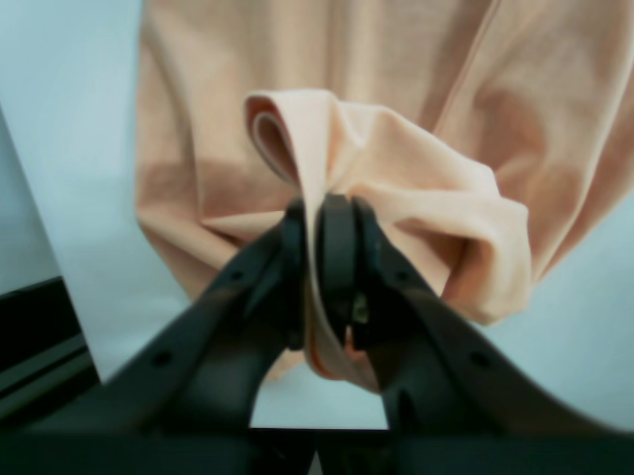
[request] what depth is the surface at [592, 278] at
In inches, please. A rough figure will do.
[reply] Around 7 in
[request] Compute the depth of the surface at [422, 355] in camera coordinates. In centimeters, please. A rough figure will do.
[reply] Around 7 cm
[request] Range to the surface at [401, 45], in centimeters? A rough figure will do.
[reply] Around 20 cm
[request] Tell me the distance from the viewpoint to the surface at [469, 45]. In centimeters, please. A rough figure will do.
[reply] Around 18 cm
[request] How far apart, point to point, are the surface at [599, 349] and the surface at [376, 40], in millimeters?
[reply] Around 212 mm
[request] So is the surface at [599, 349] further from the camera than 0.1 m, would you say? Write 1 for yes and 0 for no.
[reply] 1
